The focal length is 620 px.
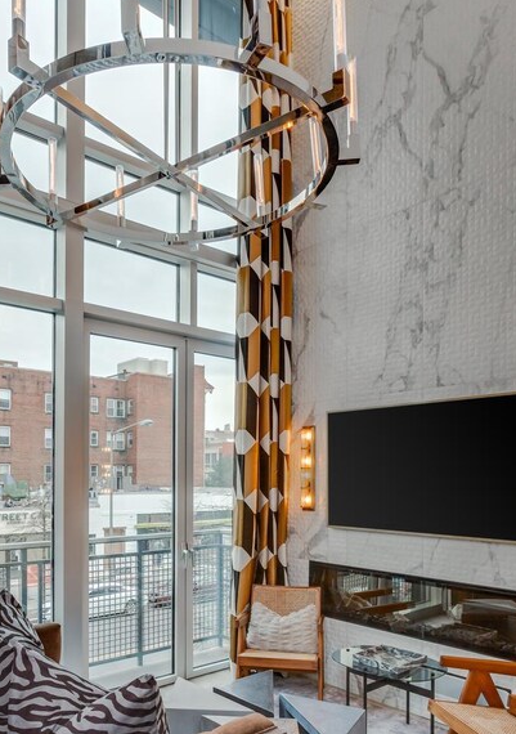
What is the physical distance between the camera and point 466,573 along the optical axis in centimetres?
344

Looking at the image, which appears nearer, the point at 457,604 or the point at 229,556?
the point at 457,604

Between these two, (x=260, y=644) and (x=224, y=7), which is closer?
(x=260, y=644)

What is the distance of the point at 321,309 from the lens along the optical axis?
449 cm

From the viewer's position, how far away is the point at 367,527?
3929 mm

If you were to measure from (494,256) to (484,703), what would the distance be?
2383 mm

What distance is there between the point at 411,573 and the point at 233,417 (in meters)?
1.62

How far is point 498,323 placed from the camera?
3505mm

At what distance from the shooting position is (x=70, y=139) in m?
3.65

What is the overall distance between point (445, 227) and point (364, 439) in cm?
135

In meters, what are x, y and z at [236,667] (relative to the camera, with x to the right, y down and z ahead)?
(-0.15, 2.03, 4.02)

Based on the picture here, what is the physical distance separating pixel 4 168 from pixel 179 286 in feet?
7.59

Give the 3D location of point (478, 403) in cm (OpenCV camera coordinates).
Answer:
(120, 21, 350)

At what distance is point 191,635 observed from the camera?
13.3 feet

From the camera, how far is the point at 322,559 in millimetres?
4204

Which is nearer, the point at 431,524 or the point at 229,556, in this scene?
the point at 431,524

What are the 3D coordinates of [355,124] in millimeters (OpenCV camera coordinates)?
(301, -749, 2078)

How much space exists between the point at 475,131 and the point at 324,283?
1.28 meters

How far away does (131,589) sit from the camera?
12.5ft

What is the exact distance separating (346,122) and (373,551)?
268cm

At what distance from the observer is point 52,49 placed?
3.83 m
